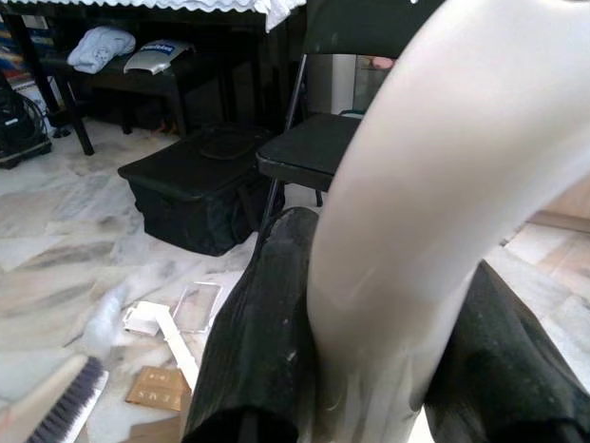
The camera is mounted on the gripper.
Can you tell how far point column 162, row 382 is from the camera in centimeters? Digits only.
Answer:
82.6
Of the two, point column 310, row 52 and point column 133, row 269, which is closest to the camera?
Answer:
point column 310, row 52
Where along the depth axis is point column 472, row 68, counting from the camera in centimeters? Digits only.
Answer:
6.1
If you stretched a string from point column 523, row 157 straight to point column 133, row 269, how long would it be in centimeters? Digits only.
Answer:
118.1
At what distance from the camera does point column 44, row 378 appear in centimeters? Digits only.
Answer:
85.2
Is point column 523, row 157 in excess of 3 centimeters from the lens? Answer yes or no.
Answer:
yes
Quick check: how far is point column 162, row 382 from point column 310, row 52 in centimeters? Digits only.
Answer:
85.8
